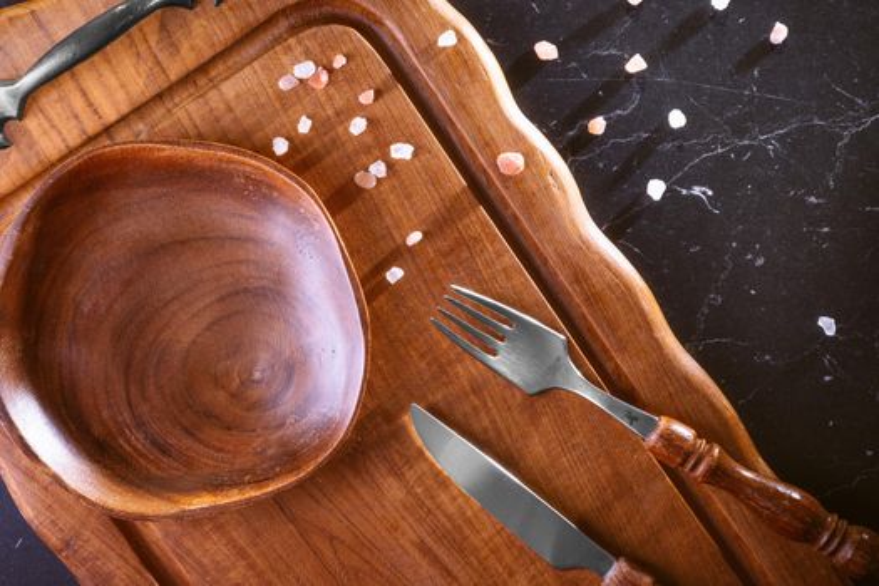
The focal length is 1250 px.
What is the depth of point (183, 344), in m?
0.53
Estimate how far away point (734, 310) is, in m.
0.57
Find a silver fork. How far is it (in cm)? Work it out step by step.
Location: (531, 355)
Opposite edges: (446, 298), (653, 429)
Size in pixels = √((653 − 446)² + (429 − 298)²) = 245 px
True size ≈ 10.3 cm
Distance = focal length × true size / size in pixels = 1250 × 10.3 / 245 = 52.6 cm
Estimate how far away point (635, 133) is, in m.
0.57
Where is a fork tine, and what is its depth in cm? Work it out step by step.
Location: (491, 303)
Opposite edges: (452, 287), (526, 318)
Size in pixels = √((526 − 452)² + (318 − 287)²) = 80 px
True size ≈ 3.4 cm
Distance = focal length × true size / size in pixels = 1250 × 3.4 / 80 = 53.1 cm
